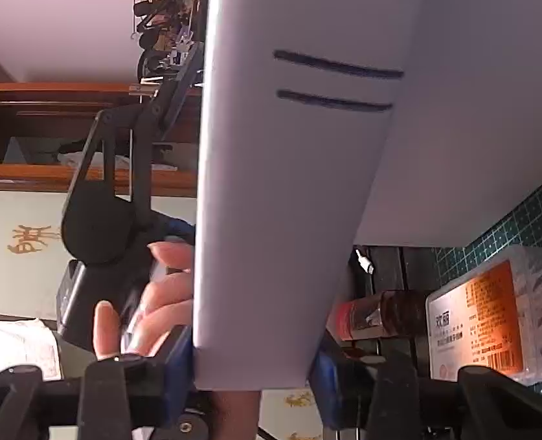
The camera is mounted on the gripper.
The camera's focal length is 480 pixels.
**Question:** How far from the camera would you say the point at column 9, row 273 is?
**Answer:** That's 1.829 metres.

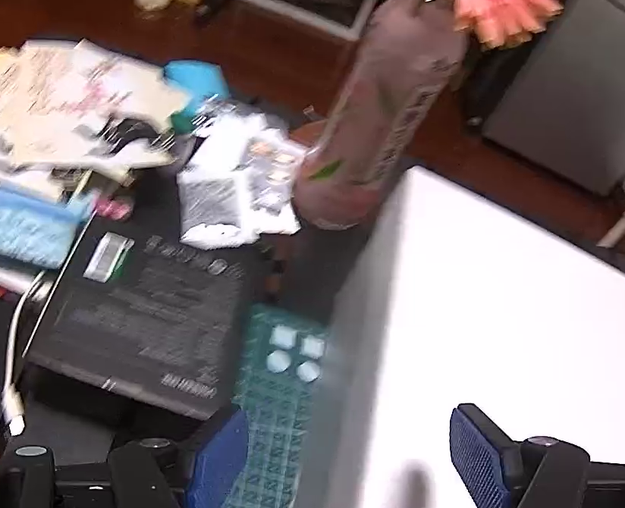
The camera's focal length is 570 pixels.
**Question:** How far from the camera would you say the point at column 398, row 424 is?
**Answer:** That's 0.190 metres.

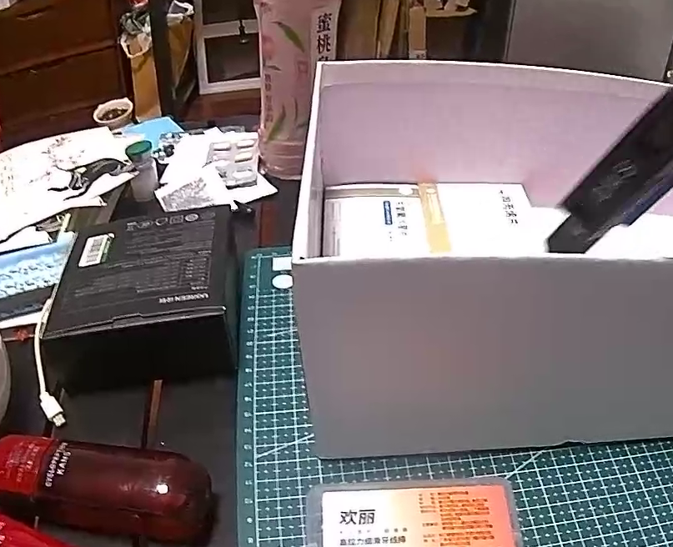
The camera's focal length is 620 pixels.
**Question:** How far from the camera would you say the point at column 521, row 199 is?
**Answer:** That's 0.409 metres.

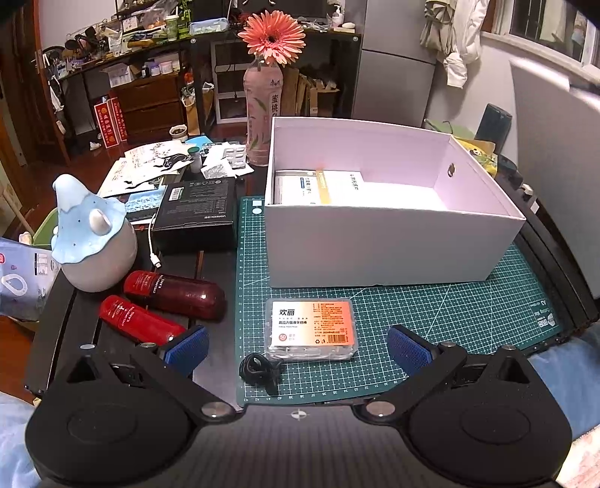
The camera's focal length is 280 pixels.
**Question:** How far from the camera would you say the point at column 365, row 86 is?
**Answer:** That's 1.408 metres.

